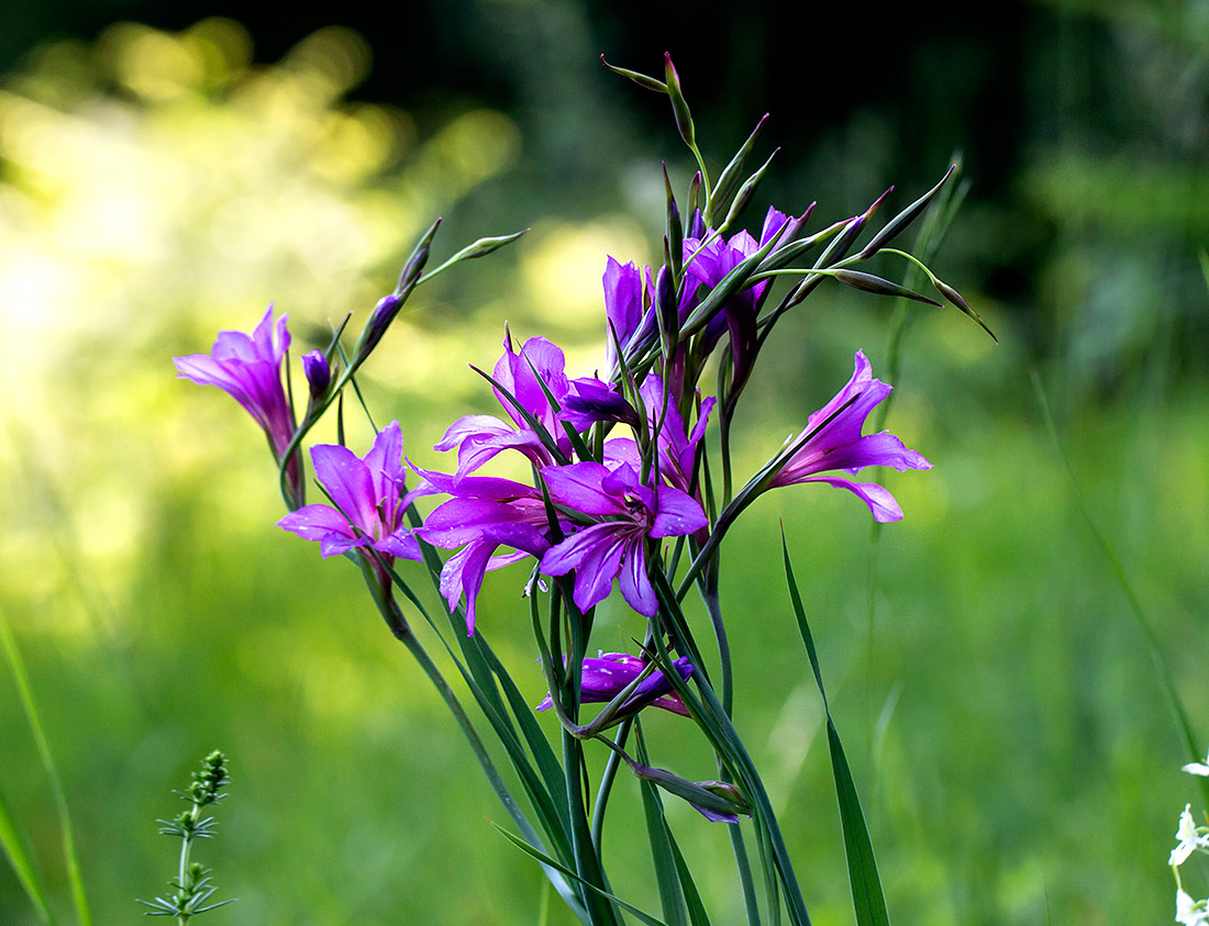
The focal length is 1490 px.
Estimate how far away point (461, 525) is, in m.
0.34
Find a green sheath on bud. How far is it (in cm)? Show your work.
Position in the image: (734, 170)
Endpoints: (706, 224), (765, 112)
Apparent size = sqrt((765 - 706)**2 + (224 - 112)**2) = 127 px
True size ~ 3.0 cm
Depth = focal length * true size / apparent size = 1490 * 3.0 / 127 = 35.2 cm
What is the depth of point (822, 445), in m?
0.36
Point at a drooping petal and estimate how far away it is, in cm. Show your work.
Position in the image: (867, 495)
Endpoints: (802, 479), (902, 514)
Apparent size = sqrt((902 - 802)**2 + (514 - 479)**2) = 106 px
True size ~ 2.5 cm
Depth = focal length * true size / apparent size = 1490 * 2.5 / 106 = 35.1 cm
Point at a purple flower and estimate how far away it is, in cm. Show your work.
Position in the image: (252, 380)
Endpoints: (225, 332), (300, 501)
Apparent size = sqrt((300 - 225)**2 + (501 - 332)**2) = 185 px
True size ~ 4.9 cm
Depth = focal length * true size / apparent size = 1490 * 4.9 / 185 = 39.5 cm
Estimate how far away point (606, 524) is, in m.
0.33
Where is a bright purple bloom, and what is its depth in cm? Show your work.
Position in the image: (851, 445)
Endpoints: (856, 352), (875, 520)
Apparent size = sqrt((875 - 856)**2 + (520 - 352)**2) = 169 px
True size ~ 4.0 cm
Depth = focal length * true size / apparent size = 1490 * 4.0 / 169 = 35.3 cm
